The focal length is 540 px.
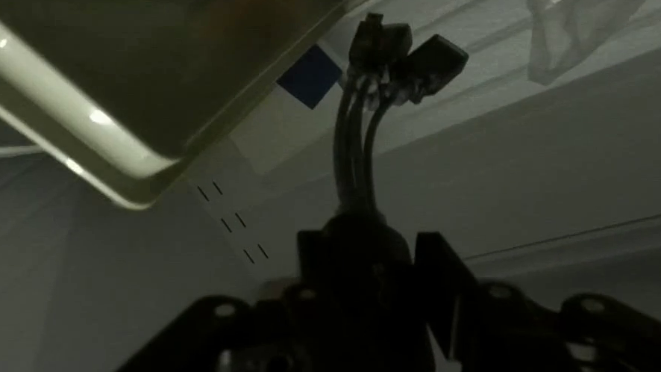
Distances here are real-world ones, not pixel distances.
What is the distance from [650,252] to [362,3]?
27.1 cm

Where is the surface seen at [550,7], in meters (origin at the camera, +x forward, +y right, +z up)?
(0.338, 0.133, 0.108)

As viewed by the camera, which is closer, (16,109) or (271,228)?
(16,109)

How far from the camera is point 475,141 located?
0.406 m

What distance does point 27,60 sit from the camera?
14.0 cm

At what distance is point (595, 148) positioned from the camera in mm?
387

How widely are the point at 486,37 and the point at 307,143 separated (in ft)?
0.528

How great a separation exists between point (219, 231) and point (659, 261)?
36.5cm

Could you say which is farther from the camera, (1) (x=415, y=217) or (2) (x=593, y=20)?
(1) (x=415, y=217)

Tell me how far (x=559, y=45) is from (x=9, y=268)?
410 mm

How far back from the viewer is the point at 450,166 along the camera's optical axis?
42.4 cm

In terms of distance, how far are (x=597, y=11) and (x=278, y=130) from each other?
0.782 ft

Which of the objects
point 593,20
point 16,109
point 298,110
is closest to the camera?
point 16,109

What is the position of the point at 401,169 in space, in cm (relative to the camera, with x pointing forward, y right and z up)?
(43.8, 5.6, 1.3)

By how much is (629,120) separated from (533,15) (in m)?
0.098

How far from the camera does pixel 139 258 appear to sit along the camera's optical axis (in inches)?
18.18

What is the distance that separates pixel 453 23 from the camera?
354 millimetres

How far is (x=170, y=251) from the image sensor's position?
484 millimetres

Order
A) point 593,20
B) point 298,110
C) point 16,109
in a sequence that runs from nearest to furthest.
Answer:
point 16,109 < point 593,20 < point 298,110

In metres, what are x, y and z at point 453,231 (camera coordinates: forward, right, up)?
(0.456, 0.100, -0.038)

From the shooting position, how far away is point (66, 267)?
1.366 feet

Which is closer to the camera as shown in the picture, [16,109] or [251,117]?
[16,109]

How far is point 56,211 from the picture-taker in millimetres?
427
